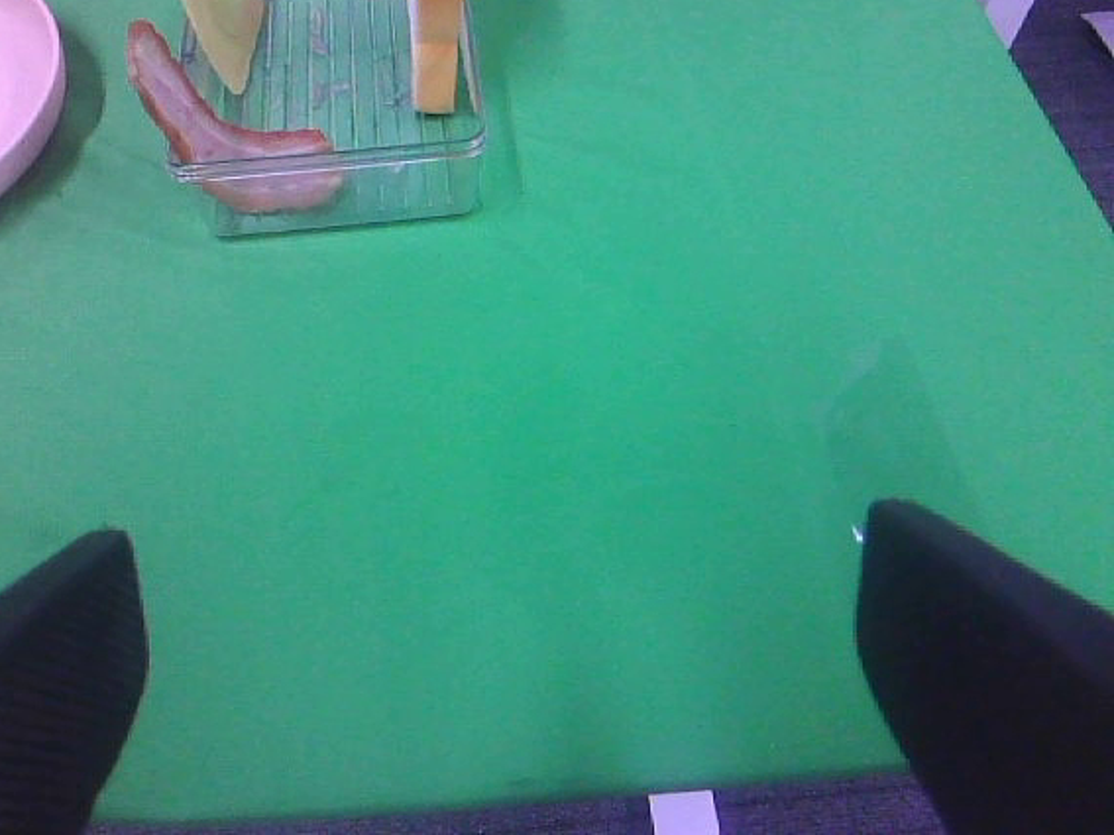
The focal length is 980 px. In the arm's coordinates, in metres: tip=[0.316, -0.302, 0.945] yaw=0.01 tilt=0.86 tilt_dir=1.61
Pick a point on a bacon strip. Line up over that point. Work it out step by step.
Bacon strip: pixel (199, 136)
Spot straight below the gripper: (491, 758)
Gap right in the image ≈ -0.121 m
Gap up in the image ≈ 0.242 m
Image right, in the arm's axes = (cos(yaw), sin(yaw)) = (cos(0.01), sin(0.01)) = (1.000, 0.010)
Image up, in the arm's axes = (-sin(yaw), cos(yaw)) = (-0.010, 1.000)
Move = gap right * image right + gap up * image up = -0.121 * (1.000, 0.010) + 0.242 * (-0.010, 1.000) = (-0.123, 0.241) m
Goal = tip + move = (0.316, -0.302) + (-0.123, 0.241) = (0.193, -0.061) m
Length of the move = sqrt((-0.123)^2 + 0.241^2) = 0.271 m
Lined up already (within 0.02 m)? 0.271 >= 0.02, so no
